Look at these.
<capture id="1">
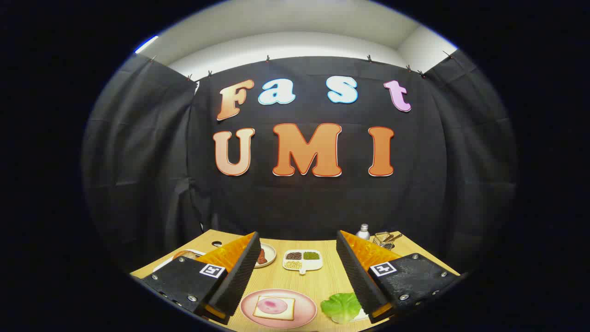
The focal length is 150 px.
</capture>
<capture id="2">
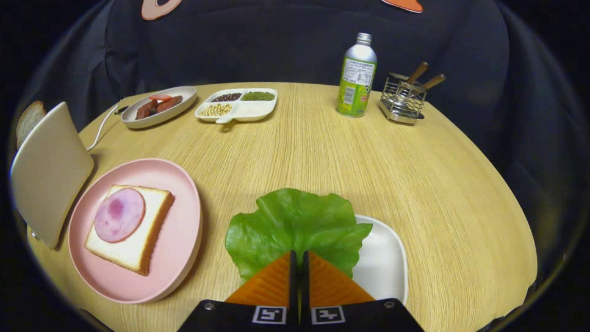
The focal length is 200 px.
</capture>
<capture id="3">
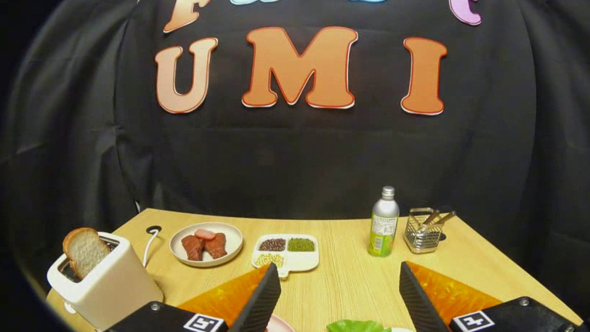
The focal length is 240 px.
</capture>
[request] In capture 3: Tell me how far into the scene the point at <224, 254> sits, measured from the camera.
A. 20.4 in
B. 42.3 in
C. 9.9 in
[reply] A
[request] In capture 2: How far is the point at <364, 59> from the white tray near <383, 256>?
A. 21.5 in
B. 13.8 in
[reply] B
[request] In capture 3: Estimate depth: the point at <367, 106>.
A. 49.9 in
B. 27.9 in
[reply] B
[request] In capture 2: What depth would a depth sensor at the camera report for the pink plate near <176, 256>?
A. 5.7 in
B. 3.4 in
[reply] A
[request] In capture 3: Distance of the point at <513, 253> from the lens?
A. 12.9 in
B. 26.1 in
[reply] B
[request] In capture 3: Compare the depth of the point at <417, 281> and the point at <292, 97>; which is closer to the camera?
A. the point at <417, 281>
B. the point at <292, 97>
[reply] A
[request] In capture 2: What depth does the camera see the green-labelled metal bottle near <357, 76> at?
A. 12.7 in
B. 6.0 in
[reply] A
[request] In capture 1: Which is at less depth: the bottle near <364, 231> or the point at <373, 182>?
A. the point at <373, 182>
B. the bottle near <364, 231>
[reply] B
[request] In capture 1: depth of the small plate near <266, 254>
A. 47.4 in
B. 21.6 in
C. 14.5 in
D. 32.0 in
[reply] B
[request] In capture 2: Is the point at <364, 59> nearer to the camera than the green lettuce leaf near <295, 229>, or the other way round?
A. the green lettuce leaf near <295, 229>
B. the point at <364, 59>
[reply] A
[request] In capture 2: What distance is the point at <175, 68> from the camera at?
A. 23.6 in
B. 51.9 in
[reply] A
